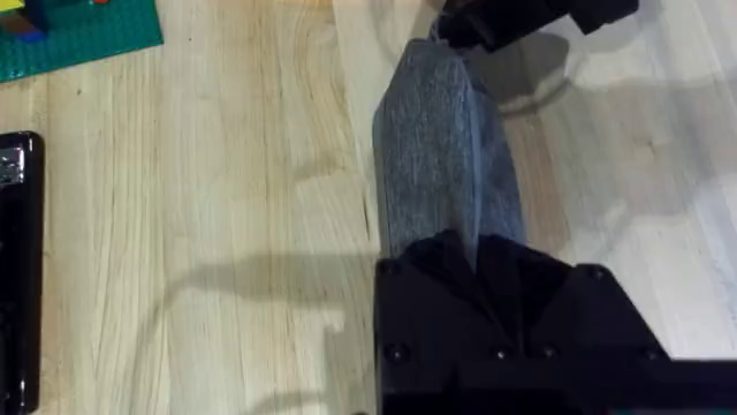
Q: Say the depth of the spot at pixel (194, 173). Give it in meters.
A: Approx. 0.294 meters
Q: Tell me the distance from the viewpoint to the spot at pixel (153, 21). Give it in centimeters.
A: Approx. 31.8 centimeters
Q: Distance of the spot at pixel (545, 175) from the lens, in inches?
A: Approx. 11.7 inches
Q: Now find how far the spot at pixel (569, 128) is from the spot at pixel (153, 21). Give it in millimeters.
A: Approx. 320 millimeters
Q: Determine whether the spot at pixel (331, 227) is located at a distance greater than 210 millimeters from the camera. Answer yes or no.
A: Yes
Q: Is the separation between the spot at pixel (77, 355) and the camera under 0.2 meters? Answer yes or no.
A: No
